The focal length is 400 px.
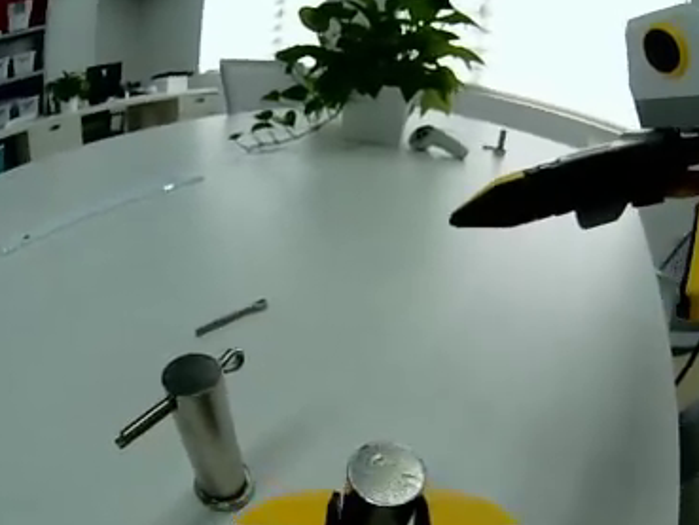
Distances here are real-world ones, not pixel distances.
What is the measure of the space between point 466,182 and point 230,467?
0.562 meters

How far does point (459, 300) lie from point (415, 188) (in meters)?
0.283

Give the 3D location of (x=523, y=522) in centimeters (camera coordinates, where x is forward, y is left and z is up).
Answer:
(12.8, -7.2, -10.5)

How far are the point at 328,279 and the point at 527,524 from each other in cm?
21.1

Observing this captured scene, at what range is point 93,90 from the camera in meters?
2.656

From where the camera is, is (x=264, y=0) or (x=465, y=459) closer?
(x=465, y=459)

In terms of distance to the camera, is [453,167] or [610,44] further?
[610,44]

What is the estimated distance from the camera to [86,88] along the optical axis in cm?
237.2

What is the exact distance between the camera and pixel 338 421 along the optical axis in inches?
6.94

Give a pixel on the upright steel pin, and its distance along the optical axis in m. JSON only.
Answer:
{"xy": [205, 427], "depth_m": 0.110}

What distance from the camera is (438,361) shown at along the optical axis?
220 mm

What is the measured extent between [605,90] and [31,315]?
242.3cm

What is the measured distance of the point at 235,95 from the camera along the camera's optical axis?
4.041 feet

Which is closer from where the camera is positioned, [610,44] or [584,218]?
[584,218]

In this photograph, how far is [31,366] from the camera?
0.595 ft

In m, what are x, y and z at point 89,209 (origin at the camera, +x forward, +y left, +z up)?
(0.412, 0.314, 0.075)

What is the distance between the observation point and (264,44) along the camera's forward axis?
307.8 cm

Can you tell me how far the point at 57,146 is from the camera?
6.640ft
